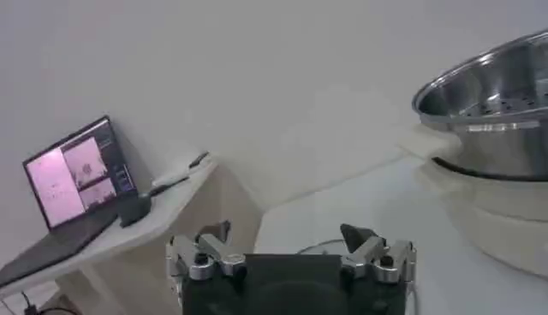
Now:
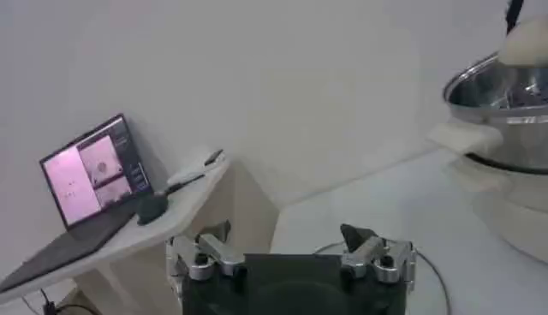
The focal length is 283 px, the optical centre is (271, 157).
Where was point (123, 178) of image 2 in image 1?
[108, 180]
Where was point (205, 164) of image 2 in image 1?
[190, 167]
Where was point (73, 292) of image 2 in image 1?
[55, 296]
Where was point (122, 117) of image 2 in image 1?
[107, 119]
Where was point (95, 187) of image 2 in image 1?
[79, 189]
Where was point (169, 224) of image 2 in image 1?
[152, 226]
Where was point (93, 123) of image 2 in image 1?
[79, 125]
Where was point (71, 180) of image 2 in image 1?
[54, 181]
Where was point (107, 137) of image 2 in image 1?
[92, 139]
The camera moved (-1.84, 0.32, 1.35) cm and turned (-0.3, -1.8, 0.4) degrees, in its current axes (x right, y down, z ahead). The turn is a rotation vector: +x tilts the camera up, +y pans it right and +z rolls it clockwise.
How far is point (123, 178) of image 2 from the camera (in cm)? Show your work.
In image 1: (108, 180)
Lens distortion: small
Without the rotation = (108, 180) rotated by (0.3, 1.8, -0.4) degrees = (120, 179)
Parallax in x = 120 - 123 = -3 px, too small to triangulate
Depth by eye ≈ 84.0 cm
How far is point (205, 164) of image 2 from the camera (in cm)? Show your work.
In image 1: (190, 167)
Lens distortion: small
Without the rotation = (190, 167) rotated by (0.3, 1.8, -0.4) degrees = (200, 166)
Parallax in x = 200 - 205 = -5 px, too small to triangulate
Depth by eye ≈ 75.1 cm
